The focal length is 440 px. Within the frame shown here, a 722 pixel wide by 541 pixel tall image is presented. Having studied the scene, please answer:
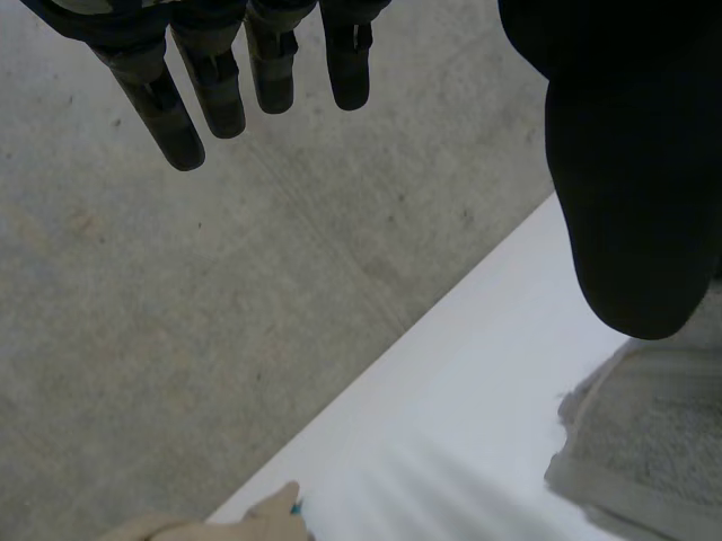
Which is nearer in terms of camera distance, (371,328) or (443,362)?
(443,362)

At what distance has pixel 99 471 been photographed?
0.561 m

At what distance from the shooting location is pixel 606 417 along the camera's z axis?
0.272 meters

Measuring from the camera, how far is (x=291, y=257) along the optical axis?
652mm

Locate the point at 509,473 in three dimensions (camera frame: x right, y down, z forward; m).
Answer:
(0.101, 0.137, 0.301)

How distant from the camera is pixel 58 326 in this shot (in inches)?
21.81

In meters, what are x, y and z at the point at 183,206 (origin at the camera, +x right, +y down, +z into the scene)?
(-0.246, -0.093, 0.608)

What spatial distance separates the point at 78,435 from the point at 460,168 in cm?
68.0

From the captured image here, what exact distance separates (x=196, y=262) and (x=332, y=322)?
0.212 m

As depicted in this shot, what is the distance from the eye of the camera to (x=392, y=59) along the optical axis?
0.720 m

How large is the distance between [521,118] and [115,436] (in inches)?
32.06

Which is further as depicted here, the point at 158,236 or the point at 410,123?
the point at 410,123

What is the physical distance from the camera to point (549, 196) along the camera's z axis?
795mm

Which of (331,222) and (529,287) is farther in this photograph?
(331,222)

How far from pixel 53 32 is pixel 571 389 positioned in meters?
0.728

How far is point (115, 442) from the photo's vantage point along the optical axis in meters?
0.568

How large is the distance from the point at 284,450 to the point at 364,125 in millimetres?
502

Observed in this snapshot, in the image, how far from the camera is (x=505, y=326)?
1.587ft

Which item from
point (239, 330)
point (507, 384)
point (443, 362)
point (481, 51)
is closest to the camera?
point (507, 384)

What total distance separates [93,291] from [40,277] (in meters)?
0.062

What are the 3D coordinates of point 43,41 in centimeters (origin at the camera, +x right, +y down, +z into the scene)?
(-41.0, -30.1, 56.5)

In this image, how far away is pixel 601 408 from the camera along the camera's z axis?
0.279 metres

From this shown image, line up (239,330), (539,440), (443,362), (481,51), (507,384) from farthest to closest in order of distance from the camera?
(481,51)
(239,330)
(443,362)
(507,384)
(539,440)
